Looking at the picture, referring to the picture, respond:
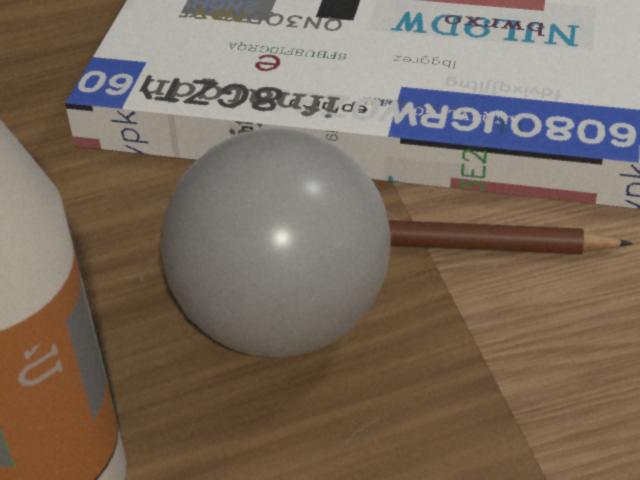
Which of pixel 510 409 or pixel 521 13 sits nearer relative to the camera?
pixel 510 409

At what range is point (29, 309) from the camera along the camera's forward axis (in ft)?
0.859

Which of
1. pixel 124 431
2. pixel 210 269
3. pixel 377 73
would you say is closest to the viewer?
pixel 210 269

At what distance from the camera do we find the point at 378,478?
0.327 m

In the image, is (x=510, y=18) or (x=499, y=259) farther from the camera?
(x=510, y=18)

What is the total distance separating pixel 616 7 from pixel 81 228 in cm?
21.6

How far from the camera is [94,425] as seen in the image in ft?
0.990

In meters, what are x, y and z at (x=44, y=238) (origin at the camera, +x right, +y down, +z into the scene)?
(-0.060, 0.000, 0.258)

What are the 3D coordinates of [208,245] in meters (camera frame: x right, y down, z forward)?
(-0.030, 0.001, 0.319)

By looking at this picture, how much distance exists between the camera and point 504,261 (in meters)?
0.385

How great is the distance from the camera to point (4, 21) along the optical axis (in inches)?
19.66

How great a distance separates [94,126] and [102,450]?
6.02 inches

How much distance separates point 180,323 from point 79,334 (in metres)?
0.090

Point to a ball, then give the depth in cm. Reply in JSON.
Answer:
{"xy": [275, 242], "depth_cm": 31.4}

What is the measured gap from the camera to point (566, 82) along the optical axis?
41.8 cm

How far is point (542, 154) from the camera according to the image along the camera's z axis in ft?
1.289

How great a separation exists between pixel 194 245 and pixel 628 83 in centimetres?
18.0

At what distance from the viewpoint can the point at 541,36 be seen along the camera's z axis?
43.9 centimetres
